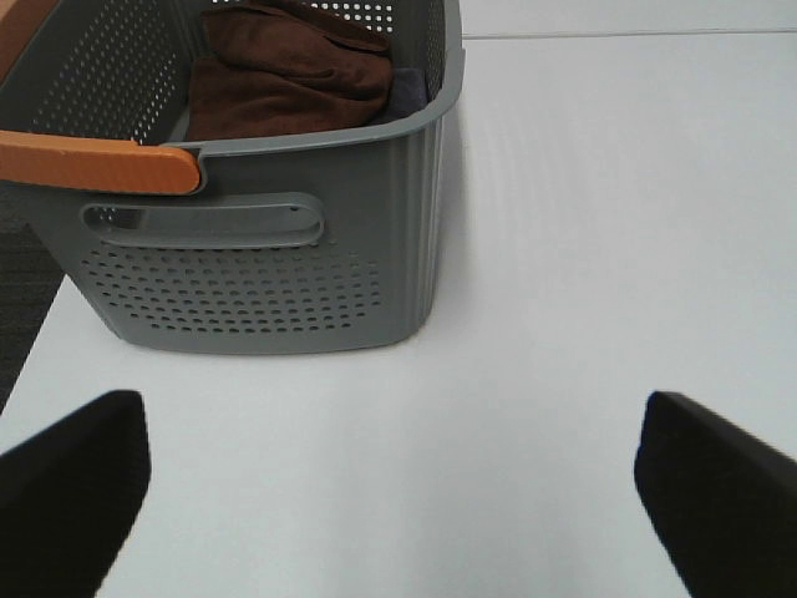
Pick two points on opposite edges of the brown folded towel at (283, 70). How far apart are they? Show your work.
True size ≈ 17.4 cm
Endpoints: (193, 70), (394, 70)
Apparent size = 394 - 193 = 201 px
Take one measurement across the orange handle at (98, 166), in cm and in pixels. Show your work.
True size ≈ 2.2 cm
Endpoints: (97, 190), (101, 140)
Apparent size = sqrt((101 - 97)^2 + (190 - 140)^2) = 50 px
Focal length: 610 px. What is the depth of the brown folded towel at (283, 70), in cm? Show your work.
Distance = focal length * true size / apparent size = 610 * 17.4 / 201 = 52.8 cm
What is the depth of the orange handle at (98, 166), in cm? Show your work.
Distance = focal length * true size / apparent size = 610 * 2.2 / 50 = 26.8 cm
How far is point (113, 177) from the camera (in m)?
0.255
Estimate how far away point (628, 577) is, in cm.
30.8
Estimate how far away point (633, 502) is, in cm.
31.8
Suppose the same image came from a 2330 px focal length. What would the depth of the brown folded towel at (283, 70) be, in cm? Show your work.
Distance = focal length * true size / apparent size = 2330 * 17.4 / 201 = 201.7 cm
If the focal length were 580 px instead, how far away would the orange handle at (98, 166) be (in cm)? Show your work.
Distance = focal length * true size / apparent size = 580 * 2.2 / 50 = 25.5 cm
